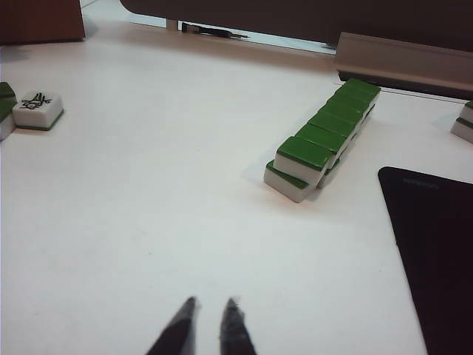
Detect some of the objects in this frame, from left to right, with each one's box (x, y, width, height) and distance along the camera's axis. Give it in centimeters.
brown box: [0, 0, 85, 45]; 49.3 cm
black pen: [182, 22, 66, 16]; 66.7 cm

